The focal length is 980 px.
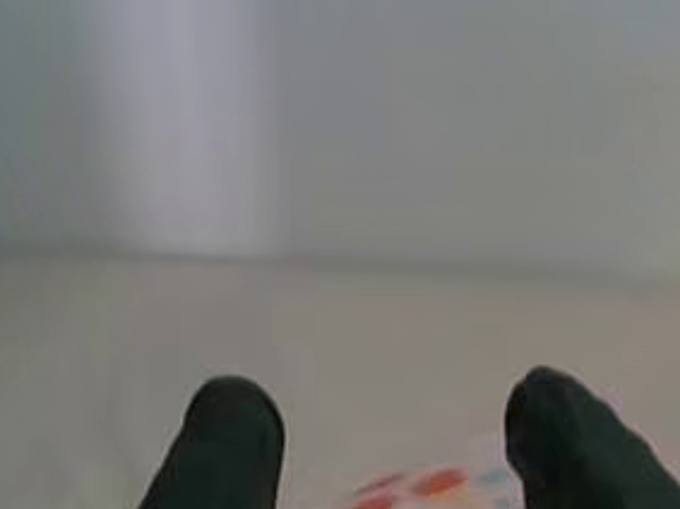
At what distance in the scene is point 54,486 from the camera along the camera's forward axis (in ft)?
2.747

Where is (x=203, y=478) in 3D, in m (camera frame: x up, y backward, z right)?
(-0.019, -0.083, -0.012)

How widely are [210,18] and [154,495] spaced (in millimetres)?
1016

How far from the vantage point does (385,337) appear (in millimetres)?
1000

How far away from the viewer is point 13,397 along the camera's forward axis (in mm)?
945

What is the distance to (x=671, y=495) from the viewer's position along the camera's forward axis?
0.082 meters

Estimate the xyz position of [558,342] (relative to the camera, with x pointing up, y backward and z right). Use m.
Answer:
(-0.087, -0.978, 0.216)

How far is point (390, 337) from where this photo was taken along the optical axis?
0.999 m

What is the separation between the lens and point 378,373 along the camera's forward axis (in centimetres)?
93.9

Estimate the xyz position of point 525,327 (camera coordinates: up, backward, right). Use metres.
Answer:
(-0.074, -1.005, 0.188)

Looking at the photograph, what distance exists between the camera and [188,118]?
3.635 ft

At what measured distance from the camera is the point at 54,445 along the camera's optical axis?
2.885 feet

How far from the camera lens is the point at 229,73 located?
1.077 m
